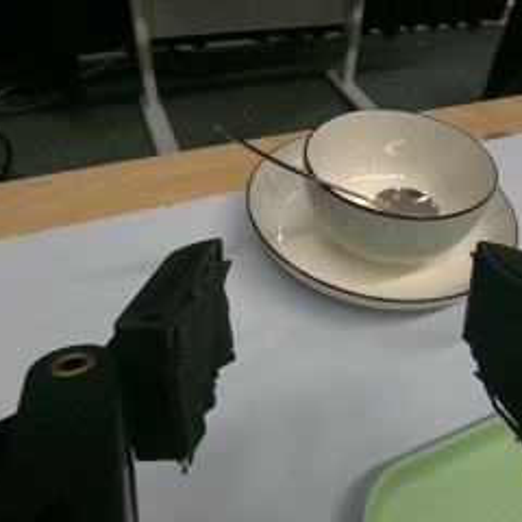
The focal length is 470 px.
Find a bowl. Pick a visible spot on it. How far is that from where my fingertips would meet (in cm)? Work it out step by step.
Where the fingertips would meet: at (344, 292), depth ≈ 11.4 cm
Bowl: at (377, 151), depth ≈ 32.2 cm
Ahead = object depth − fingertip depth = 32.2 − 11.4 = 20.8 cm
Right of the fingertips ≈ 4.0 cm
Down from the fingertips ≈ -8.3 cm
Total distance = √(ahead² + right² + down²) = √(20.8² + 4.0² + (-8.3)²) = 22.7 cm
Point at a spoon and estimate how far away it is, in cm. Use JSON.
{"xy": [407, 201], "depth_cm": 31.6}
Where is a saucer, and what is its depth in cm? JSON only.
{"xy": [303, 246], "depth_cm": 31.1}
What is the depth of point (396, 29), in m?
2.293
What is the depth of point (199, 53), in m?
2.007
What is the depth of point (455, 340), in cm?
28.0
